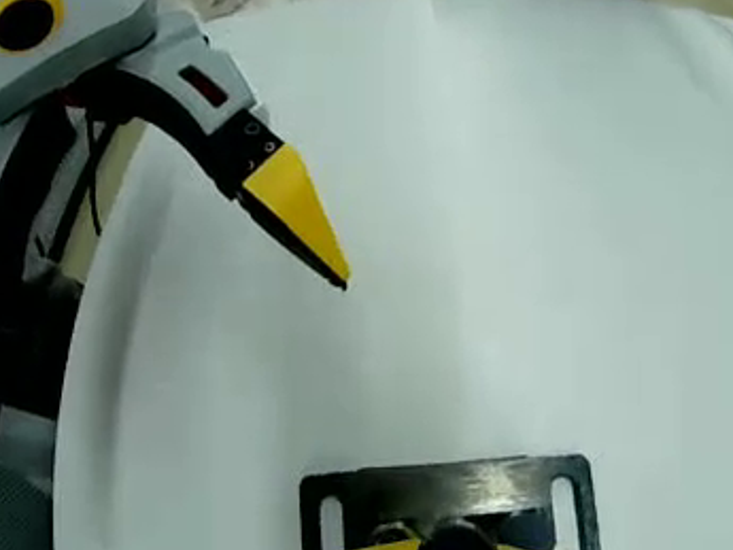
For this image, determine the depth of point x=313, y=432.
20.9 centimeters
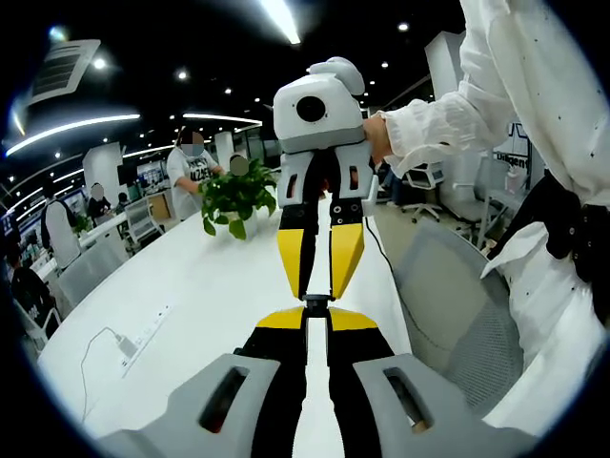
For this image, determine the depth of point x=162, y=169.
457.9 centimeters
